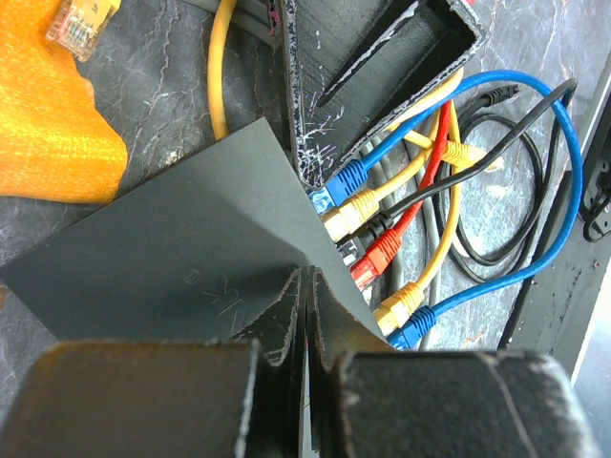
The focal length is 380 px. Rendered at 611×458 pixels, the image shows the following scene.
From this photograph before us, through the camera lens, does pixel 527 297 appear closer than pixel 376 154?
No

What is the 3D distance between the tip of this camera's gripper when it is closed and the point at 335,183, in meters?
0.043

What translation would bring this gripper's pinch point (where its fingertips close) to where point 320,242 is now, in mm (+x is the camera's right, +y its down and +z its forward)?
(6, -13, 5)

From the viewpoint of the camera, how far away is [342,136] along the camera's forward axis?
5.48 inches

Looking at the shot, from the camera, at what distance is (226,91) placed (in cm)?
16.8

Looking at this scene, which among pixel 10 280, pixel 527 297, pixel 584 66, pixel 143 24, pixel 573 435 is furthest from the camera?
pixel 584 66

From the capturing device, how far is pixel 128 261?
12.5 centimetres

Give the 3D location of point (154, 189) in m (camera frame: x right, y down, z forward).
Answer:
(-0.053, -0.014, 0.125)

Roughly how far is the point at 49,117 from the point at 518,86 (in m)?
0.307

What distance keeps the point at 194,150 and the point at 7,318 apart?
9.3 centimetres

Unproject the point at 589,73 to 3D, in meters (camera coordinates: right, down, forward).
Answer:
(0.262, -0.148, 0.348)

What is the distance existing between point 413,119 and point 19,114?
0.507ft

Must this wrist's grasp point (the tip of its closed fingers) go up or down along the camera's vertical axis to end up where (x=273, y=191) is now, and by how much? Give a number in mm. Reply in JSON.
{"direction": "up", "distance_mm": 34}

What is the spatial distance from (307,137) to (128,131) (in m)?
0.073

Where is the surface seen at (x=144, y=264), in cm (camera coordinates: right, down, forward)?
(-5.7, 1.2, 12.8)

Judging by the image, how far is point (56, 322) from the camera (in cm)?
11.8

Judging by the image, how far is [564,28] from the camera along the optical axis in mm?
319

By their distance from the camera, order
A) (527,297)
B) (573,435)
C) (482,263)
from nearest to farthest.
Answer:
(573,435) < (482,263) < (527,297)

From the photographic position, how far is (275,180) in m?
0.143

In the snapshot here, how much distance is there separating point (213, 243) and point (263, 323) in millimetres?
54

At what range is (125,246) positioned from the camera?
0.124 m

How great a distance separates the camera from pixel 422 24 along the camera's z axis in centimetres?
11.8

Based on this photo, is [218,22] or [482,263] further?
[482,263]

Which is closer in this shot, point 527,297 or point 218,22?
point 218,22

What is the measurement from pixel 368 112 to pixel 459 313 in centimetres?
18.7

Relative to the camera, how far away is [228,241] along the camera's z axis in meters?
0.139

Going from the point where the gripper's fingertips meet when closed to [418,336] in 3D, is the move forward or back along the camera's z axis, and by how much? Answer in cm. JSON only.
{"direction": "forward", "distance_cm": 4.6}
